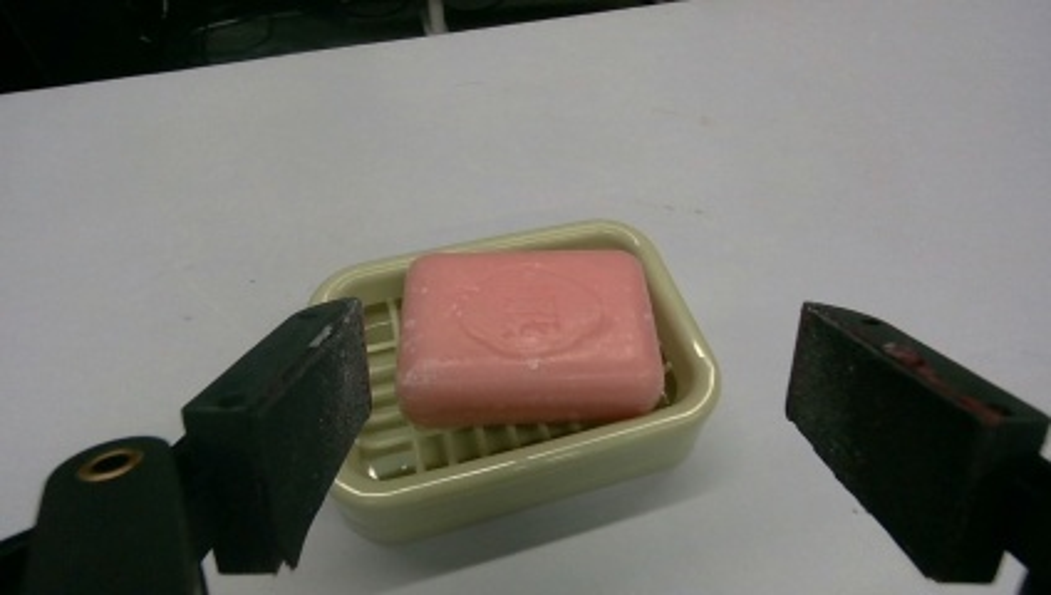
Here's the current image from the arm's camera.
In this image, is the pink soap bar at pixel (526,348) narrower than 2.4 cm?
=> nope
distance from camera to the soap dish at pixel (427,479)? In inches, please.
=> about 5.7 in
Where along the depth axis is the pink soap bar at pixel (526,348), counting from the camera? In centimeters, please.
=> about 15.3 cm
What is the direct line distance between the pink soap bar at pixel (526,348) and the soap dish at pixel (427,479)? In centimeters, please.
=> about 4.5 cm
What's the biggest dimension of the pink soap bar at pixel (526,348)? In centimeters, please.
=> about 7.5 cm
